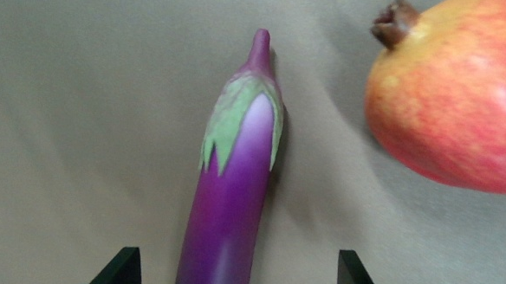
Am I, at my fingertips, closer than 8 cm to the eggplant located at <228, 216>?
Yes.
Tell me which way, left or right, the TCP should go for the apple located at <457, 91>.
Right.
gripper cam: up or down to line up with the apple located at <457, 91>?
Up.
